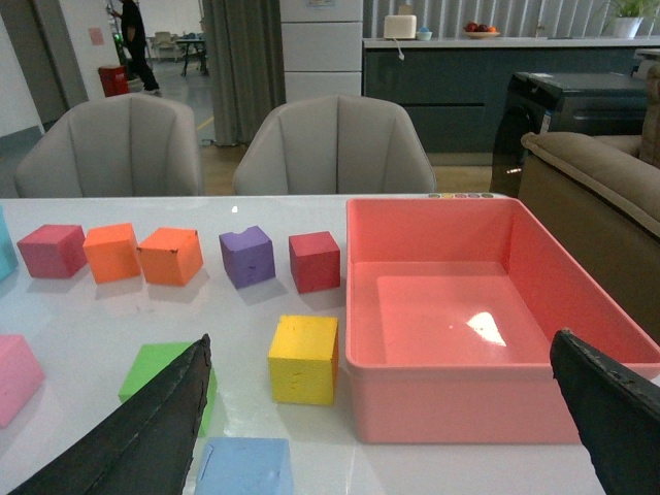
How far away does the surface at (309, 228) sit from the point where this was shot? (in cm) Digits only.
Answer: 74.7
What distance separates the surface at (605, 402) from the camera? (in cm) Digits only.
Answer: 8.1
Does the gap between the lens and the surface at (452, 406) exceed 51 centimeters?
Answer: nope
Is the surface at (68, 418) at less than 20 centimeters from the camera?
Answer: nope
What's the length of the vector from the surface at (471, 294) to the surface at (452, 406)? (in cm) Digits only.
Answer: 25.2
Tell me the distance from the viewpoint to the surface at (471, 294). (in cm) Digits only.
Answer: 55.6
